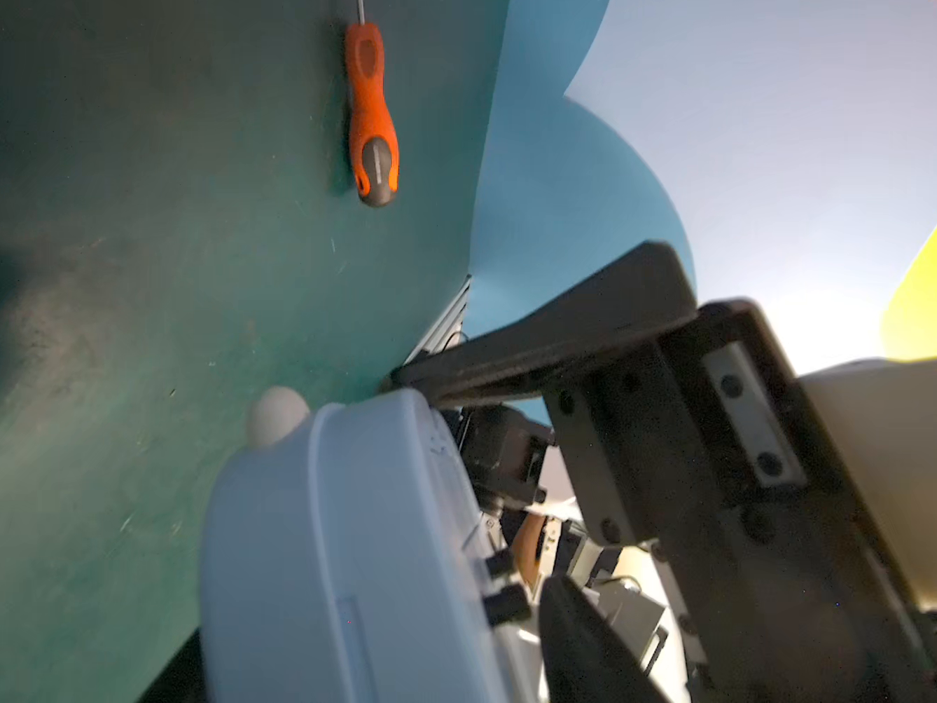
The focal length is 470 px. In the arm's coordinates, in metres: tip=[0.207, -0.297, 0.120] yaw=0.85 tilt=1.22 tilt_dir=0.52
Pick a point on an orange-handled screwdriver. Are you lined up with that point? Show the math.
Orange-handled screwdriver: pixel (373, 146)
Going straight down, the gripper lands at: (22, 411)
Error right in the picture ≈ 0.176 m
Error up in the picture ≈ -0.008 m (measured in the arm's xy plane; from this camera angle, the point appears above the landing spot)
Picture right, in the arm's axes = (cos(yaw), sin(yaw)) = (cos(0.85), sin(0.85)) = (0.660, 0.751)
Picture up, in the arm's axes = (-sin(yaw), cos(yaw)) = (-0.751, 0.660)
Move = error right × picture right + error up × picture up = 0.176 × (0.660, 0.751) + (-0.008) × (-0.751, 0.660) = (0.122, 0.127) m
Goal = tip + move = (0.207, -0.297) + (0.122, 0.127) = (0.329, -0.170) m
Length of the move = √(0.122² + 0.127²) = 0.176 m
Lined up (within 0.02 m)? 0.176 ≥ 0.02, so no
